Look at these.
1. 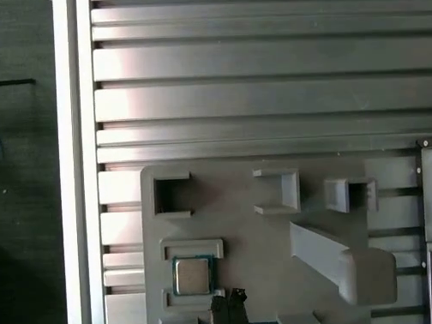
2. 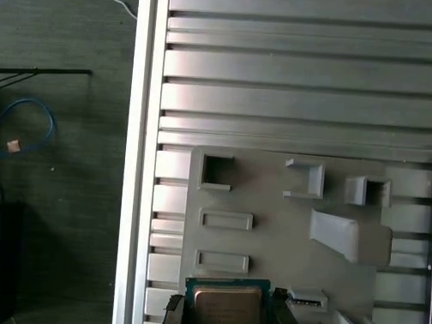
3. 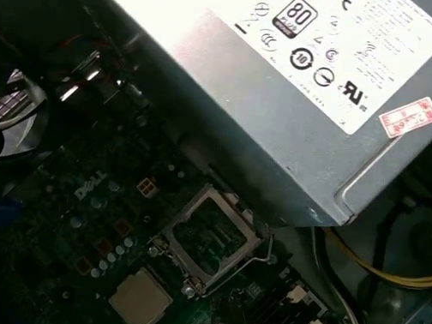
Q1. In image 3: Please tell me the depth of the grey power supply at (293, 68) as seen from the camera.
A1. 10.0 centimetres

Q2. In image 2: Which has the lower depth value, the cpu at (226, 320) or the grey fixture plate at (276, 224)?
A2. the cpu

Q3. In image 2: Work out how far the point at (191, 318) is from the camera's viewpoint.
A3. 14.7 centimetres

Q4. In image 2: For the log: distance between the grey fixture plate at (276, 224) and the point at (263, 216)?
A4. 1.7 centimetres

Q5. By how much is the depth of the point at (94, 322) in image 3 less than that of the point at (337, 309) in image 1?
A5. 10.4 centimetres

